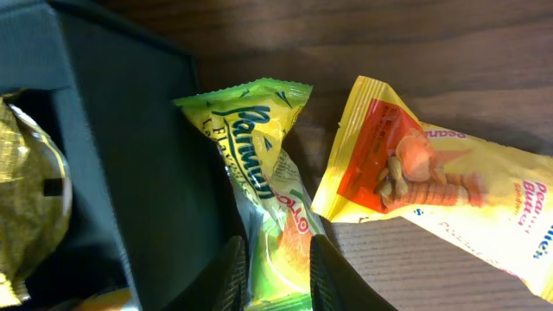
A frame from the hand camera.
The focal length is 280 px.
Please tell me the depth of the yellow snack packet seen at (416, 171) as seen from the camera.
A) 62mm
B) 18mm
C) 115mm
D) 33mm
C
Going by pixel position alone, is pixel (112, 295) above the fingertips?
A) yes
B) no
B
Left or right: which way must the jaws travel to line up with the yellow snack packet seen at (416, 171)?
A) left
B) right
B
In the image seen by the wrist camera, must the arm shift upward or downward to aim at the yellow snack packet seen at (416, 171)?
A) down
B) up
B
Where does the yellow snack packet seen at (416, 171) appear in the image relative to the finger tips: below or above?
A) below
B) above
B
